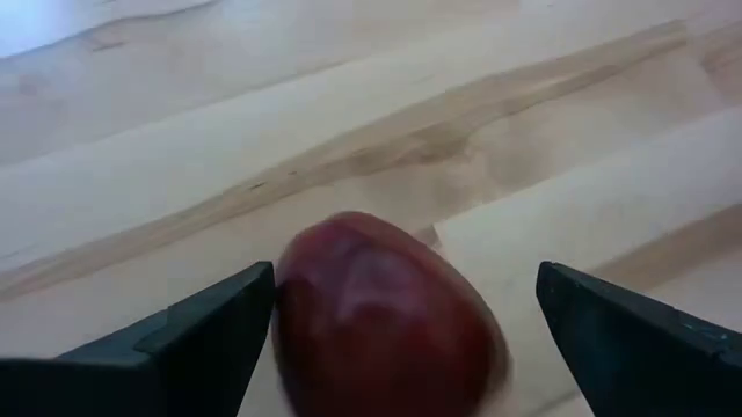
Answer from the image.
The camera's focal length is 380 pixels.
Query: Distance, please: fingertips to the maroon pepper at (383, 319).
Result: 1.4 cm
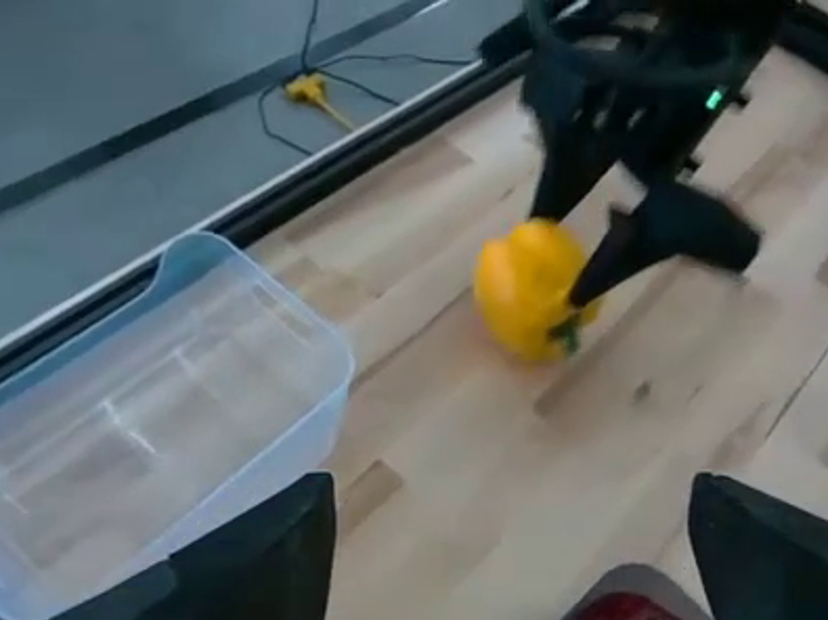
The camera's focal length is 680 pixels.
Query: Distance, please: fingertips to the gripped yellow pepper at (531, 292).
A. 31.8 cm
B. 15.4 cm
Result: A
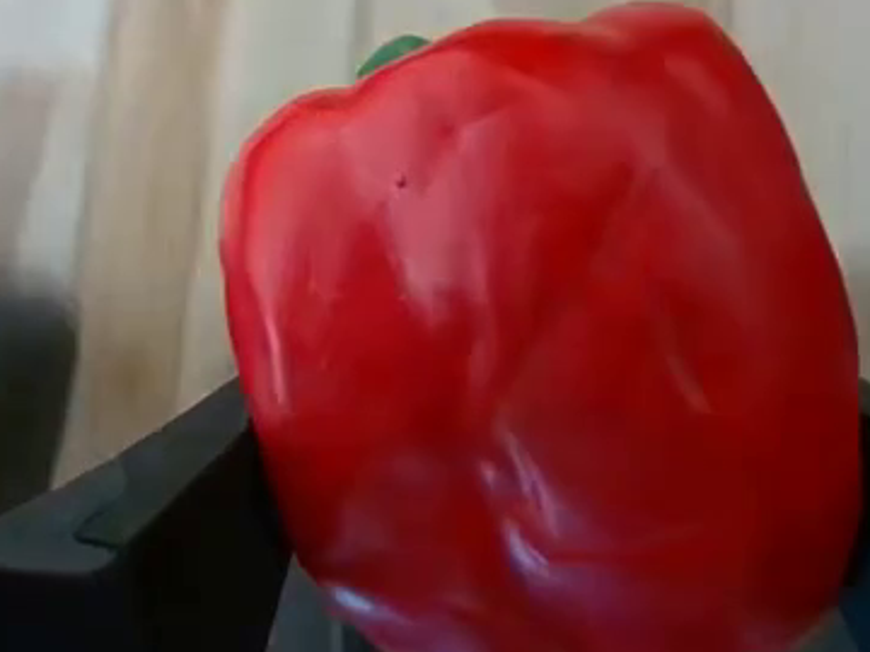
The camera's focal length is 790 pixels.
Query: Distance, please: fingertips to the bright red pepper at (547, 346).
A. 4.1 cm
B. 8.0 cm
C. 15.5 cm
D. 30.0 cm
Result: A
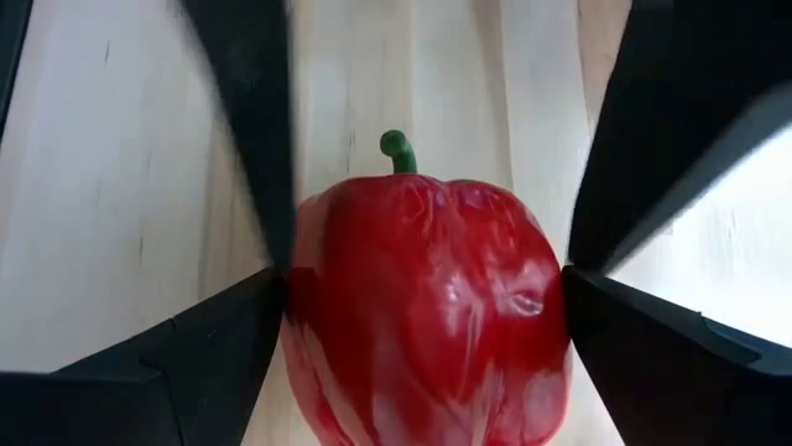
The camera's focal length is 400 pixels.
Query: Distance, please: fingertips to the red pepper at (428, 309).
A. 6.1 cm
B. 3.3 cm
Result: B
